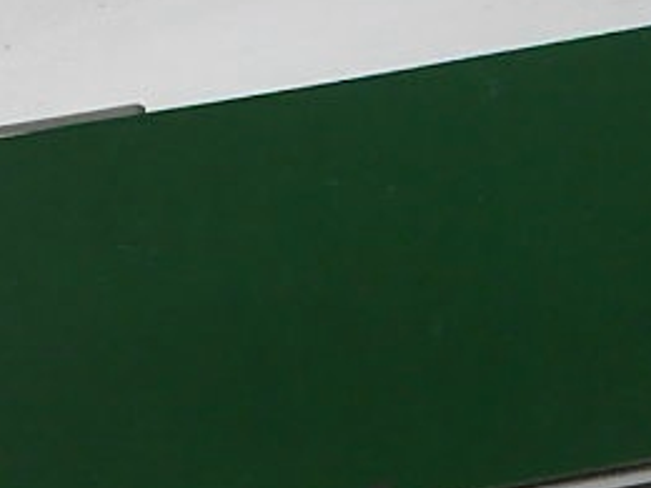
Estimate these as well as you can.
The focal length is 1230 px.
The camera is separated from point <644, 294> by 13 inches.
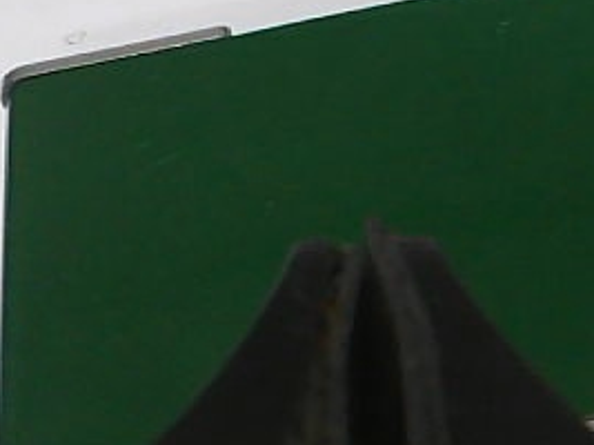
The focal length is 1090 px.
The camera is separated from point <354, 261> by 4 inches.
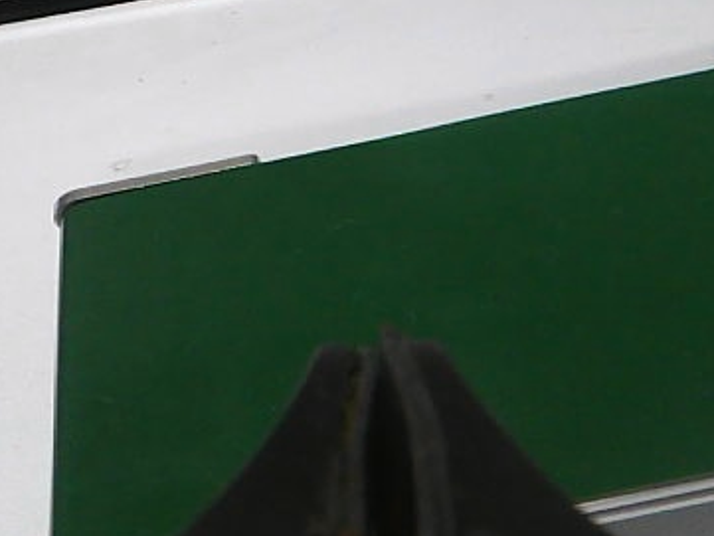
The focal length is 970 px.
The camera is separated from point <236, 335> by 13 inches.
